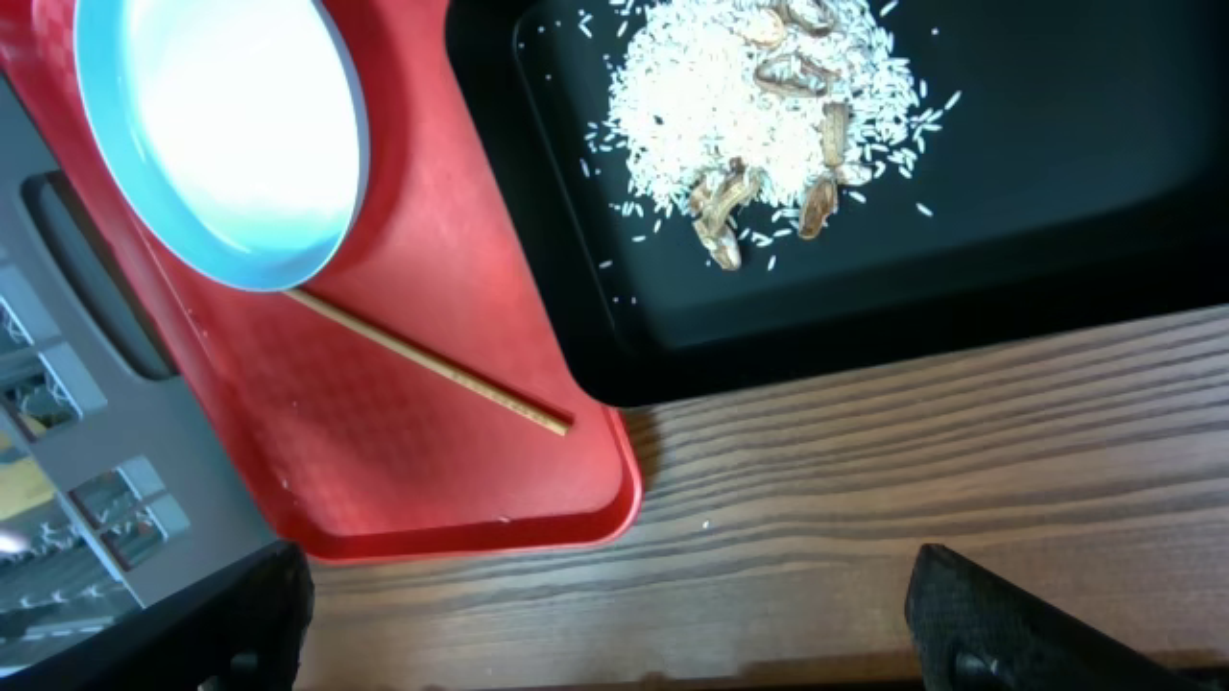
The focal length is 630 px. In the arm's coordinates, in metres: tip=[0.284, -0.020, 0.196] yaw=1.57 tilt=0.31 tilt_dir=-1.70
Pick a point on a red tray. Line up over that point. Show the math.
Red tray: pixel (398, 471)
Going straight down, the gripper lands at: (750, 256)
Gap right in the picture: about -0.211 m
Gap up in the picture: about -0.161 m
Picture right, in the arm's axes = (cos(yaw), sin(yaw)) = (cos(1.57), sin(1.57)) = (0.001, 1.000)
Picture up, in the arm's axes = (-sin(yaw), cos(yaw)) = (-1.000, 0.001)
Move = gap right * picture right + gap up * picture up = -0.211 * (0.001, 1.000) + (-0.161) * (-1.000, 0.001) = (0.161, -0.211) m
Goal = tip + move = (0.284, -0.020) + (0.161, -0.211) = (0.445, -0.231) m
Distance to move = sqrt(0.161^2 + (-0.211)^2) = 0.265 m
Lined up before the move (within 0.02 m)? 0.265 >= 0.02, so no
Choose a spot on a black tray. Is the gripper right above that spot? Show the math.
Black tray: pixel (1072, 238)
Going straight down, the gripper lands at: (750, 256)
Gap right in the picture: about 0.119 m
Gap up in the picture: about 0.017 m
Picture right, in the arm's axes = (cos(yaw), sin(yaw)) = (cos(1.57), sin(1.57)) = (0.001, 1.000)
Picture up, in the arm's axes = (-sin(yaw), cos(yaw)) = (-1.000, 0.001)
Move = gap right * picture right + gap up * picture up = 0.119 * (0.001, 1.000) + 0.017 * (-1.000, 0.001) = (-0.017, 0.119) m
Goal = tip + move = (0.284, -0.020) + (-0.017, 0.119) = (0.267, 0.099) m
Distance to move = sqrt((-0.017)^2 + 0.119^2) = 0.120 m
Lined up (within 0.02 m)? 0.120 >= 0.02, so no
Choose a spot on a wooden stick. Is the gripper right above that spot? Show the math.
Wooden stick: pixel (313, 304)
Going straight down, the gripper lands at: (750, 256)
Gap right in the picture: about -0.249 m
Gap up in the picture: about -0.049 m
Picture right, in the arm's axes = (cos(yaw), sin(yaw)) = (cos(1.57), sin(1.57)) = (0.001, 1.000)
Picture up, in the arm's axes = (-sin(yaw), cos(yaw)) = (-1.000, 0.001)
Move = gap right * picture right + gap up * picture up = -0.249 * (0.001, 1.000) + (-0.049) * (-1.000, 0.001) = (0.049, -0.249) m
Goal = tip + move = (0.284, -0.020) + (0.049, -0.249) = (0.333, -0.269) m
Distance to move = sqrt(0.049^2 + (-0.249)^2) = 0.254 m
Lined up (within 0.02 m)? 0.254 >= 0.02, so no
